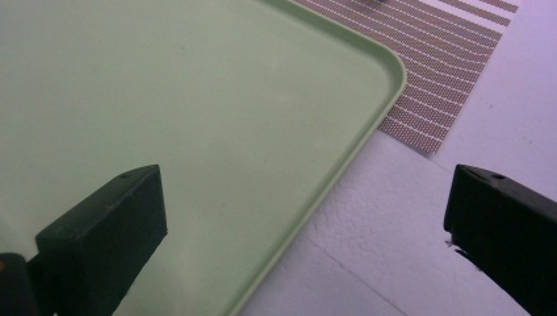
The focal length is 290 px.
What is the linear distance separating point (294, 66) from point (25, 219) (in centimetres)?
20.7

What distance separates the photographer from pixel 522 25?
25.1 centimetres

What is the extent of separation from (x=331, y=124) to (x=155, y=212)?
0.14m

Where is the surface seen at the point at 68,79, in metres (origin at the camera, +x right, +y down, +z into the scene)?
(-0.166, -0.062, 0.225)

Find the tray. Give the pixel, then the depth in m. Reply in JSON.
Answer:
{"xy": [164, 79], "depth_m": 0.223}

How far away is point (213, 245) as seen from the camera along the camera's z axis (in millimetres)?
164

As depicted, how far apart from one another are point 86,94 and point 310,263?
206 millimetres

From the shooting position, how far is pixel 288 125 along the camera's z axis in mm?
201

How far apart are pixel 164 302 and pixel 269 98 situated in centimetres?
14.6

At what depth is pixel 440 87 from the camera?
0.715 ft

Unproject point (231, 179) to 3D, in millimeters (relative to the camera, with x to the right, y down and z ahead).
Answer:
(-29, 14, 183)

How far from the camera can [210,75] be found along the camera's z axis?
22.3cm

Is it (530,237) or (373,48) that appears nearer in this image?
(530,237)

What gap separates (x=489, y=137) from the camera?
0.20m

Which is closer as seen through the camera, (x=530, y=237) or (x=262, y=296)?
(x=530, y=237)

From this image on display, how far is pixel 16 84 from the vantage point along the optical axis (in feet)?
0.73

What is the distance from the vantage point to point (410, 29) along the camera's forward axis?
0.814 feet

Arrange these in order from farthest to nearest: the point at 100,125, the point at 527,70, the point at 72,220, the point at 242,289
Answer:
1. the point at 527,70
2. the point at 100,125
3. the point at 242,289
4. the point at 72,220
